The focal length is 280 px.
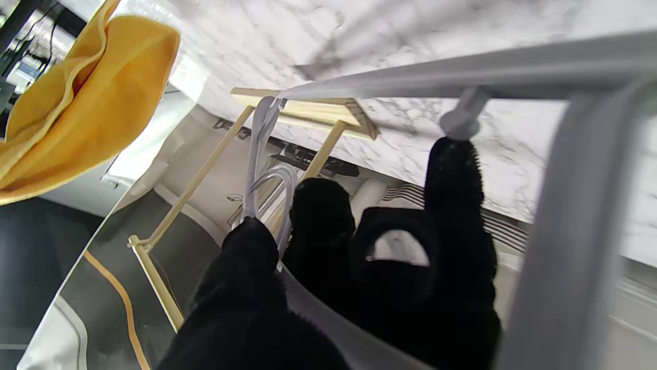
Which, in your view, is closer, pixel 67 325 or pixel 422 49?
pixel 422 49

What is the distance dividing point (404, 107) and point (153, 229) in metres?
0.86

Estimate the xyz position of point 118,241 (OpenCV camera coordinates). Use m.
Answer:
(-0.663, 0.146, 0.907)

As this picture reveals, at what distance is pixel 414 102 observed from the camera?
27.4 centimetres

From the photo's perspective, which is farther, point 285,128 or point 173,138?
point 173,138

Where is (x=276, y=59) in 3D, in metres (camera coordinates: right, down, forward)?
(-0.057, -0.170, 0.349)

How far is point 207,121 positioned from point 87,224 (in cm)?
408.9

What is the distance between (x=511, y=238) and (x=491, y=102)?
27.6 cm

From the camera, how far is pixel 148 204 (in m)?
0.91

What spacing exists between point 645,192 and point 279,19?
1.120 feet

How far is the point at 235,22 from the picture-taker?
31.8cm

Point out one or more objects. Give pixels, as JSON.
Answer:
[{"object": "hanger", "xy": [462, 69]}]

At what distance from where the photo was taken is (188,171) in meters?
0.91

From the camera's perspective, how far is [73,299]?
92.0 cm

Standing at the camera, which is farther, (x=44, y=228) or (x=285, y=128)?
(x=44, y=228)

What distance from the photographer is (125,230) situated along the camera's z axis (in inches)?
35.64

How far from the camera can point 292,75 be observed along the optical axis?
1.194 feet

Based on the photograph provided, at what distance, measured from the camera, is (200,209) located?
2.771 ft
